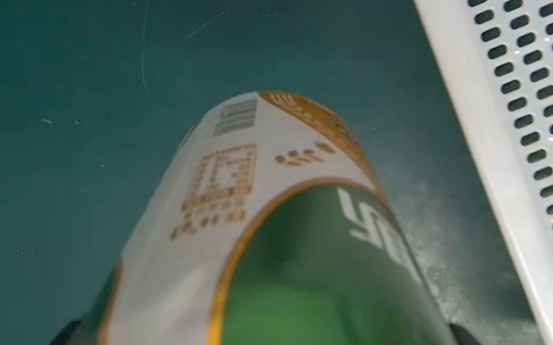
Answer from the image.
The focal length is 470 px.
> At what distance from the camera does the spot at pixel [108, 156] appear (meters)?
0.277 meters
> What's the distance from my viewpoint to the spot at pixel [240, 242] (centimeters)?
6.8 centimeters
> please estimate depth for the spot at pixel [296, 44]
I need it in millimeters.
254 millimeters
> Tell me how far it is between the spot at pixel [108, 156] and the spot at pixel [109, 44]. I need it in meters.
0.062 meters
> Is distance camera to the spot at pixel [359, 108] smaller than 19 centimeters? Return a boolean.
false
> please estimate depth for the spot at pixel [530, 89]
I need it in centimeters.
24.7 centimeters
